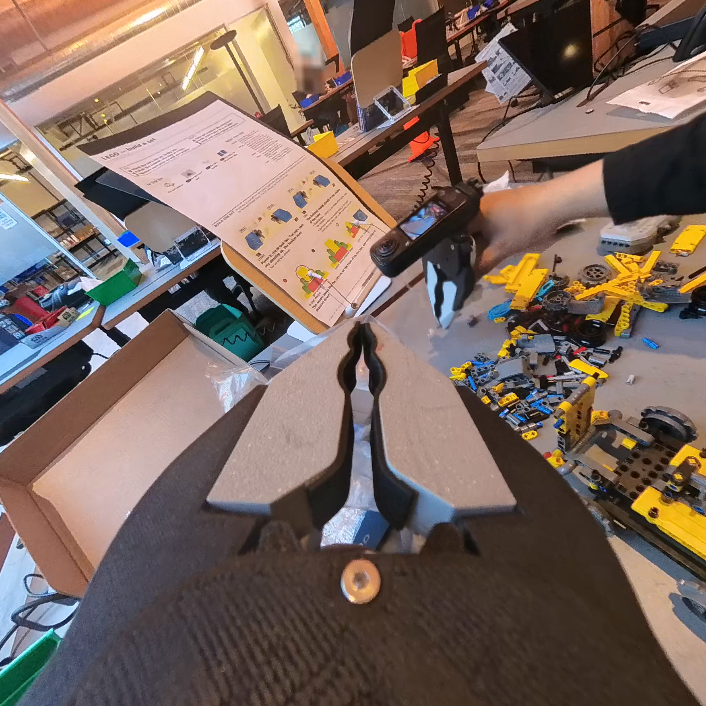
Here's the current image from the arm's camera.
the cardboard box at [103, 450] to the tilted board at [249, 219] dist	40.7 centimeters
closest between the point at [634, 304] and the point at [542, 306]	the point at [634, 304]
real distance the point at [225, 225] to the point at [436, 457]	52.3 centimeters
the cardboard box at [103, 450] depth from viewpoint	48.6 centimeters
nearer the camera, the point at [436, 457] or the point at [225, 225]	the point at [436, 457]
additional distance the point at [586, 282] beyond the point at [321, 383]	34.8 centimeters
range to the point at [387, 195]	313.6 centimeters
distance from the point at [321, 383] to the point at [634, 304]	47.2 centimeters
